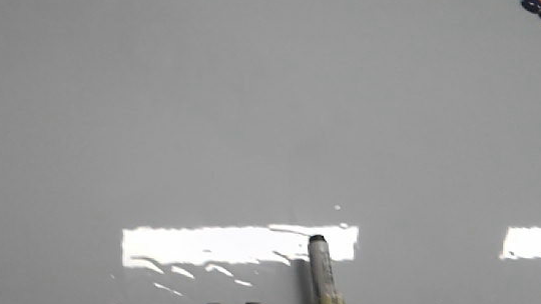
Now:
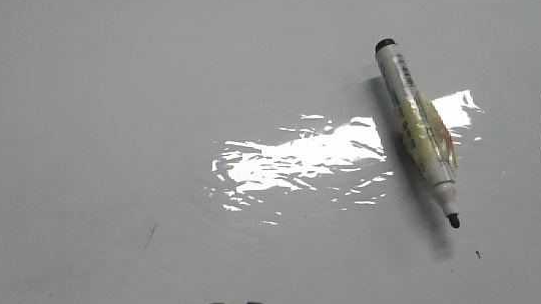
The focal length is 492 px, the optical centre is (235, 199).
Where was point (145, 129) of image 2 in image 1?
[93, 255]
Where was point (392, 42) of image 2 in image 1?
[323, 239]
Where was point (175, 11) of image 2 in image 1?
[148, 149]
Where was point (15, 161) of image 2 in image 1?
out of view
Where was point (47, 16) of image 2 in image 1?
[25, 116]
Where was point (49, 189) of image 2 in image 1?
out of view
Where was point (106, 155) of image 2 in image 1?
[49, 272]
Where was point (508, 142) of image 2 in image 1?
out of view
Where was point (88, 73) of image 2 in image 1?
[51, 184]
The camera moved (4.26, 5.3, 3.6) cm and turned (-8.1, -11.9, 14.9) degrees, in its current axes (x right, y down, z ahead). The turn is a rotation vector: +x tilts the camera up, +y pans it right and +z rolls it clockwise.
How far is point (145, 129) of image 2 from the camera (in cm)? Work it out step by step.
In image 1: (93, 255)
Lens distortion: small
Without the rotation = (93, 255) rotated by (8.1, 11.9, -14.9) degrees = (208, 205)
Disparity in y = 205 − 129 = 76 px
Pixels from centre = 205 − 199 = 6 px
Depth = (focal length × move down − pixels from centre × move ahead) ÷ disparity = (492 × 5.3 − 6 × 3.6) ÷ 76 = (2607.6 − 21.6) ÷ 76 = 2586 ÷ 76 = 34.0 cm
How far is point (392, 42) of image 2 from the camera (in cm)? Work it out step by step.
In image 1: (323, 239)
Lens distortion: small
Without the rotation = (323, 239) rotated by (8.1, 11.9, -14.9) degrees = (432, 131)
Disparity in y = 131 − 42 = 89 px
Pixels from centre = 131 − 199 = -68 px
Depth = (focal length × move down − pixels from centre × move ahead) ÷ disparity = (492 × 5.3 − (-68) × 3.6) ÷ 89 = (2607.6 − (-244.8)) ÷ 89 = 2852.4 ÷ 89 = 32.0 cm
